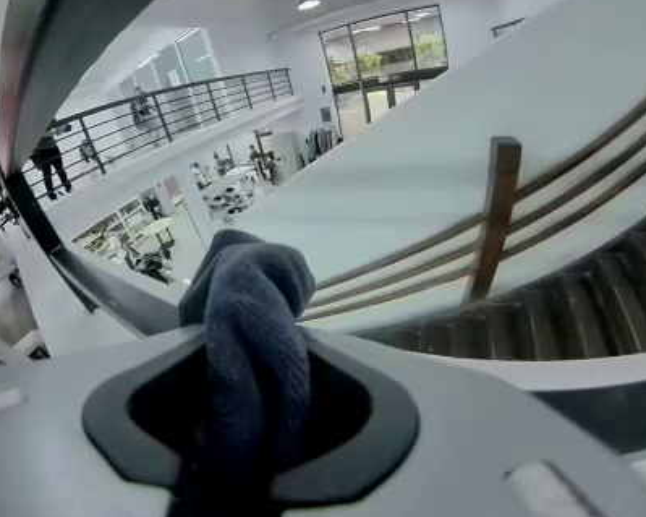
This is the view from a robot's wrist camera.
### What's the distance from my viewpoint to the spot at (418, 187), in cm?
144.2 cm

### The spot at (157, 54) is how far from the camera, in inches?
134.2 in

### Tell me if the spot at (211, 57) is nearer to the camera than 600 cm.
yes

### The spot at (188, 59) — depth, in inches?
136.0 in

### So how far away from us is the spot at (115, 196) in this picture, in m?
2.144 m

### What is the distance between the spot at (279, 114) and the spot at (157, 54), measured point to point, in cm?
331.9 cm

